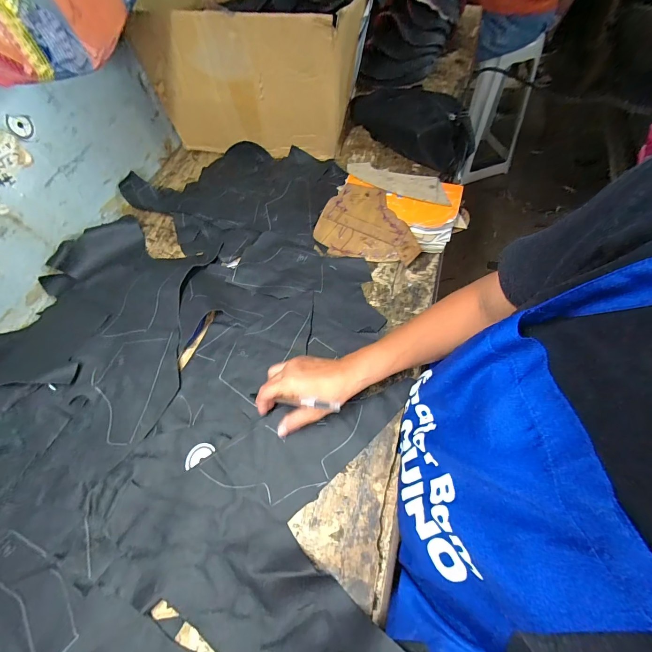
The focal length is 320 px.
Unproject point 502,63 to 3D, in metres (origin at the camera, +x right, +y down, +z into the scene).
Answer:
(0.710, -1.056, 1.271)

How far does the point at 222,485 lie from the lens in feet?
1.24

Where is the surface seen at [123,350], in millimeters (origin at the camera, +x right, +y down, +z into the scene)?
(-299, 36, 467)

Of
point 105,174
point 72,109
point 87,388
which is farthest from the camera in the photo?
point 105,174

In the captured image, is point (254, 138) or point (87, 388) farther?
point (254, 138)

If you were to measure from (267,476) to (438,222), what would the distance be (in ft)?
1.50

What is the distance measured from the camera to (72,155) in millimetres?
537

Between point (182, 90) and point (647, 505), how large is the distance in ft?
2.58

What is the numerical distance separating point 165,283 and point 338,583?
0.46m

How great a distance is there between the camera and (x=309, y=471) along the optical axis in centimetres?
38.4

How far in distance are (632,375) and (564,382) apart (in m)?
0.04

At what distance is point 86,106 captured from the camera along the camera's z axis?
53.2 centimetres

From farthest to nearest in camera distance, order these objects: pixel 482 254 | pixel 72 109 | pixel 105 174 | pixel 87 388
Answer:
pixel 482 254, pixel 105 174, pixel 72 109, pixel 87 388

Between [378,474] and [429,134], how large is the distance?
0.61 metres

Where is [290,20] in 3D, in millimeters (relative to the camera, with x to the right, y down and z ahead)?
(-53, -457, 473)

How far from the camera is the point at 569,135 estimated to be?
1602mm

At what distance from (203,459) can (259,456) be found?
7.1 cm

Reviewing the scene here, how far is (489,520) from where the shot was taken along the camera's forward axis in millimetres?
233

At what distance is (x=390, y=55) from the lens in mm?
747

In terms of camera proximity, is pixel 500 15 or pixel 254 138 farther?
pixel 500 15

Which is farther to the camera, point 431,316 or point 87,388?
point 87,388

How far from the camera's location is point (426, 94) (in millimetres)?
652

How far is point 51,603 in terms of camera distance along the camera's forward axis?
32.2cm
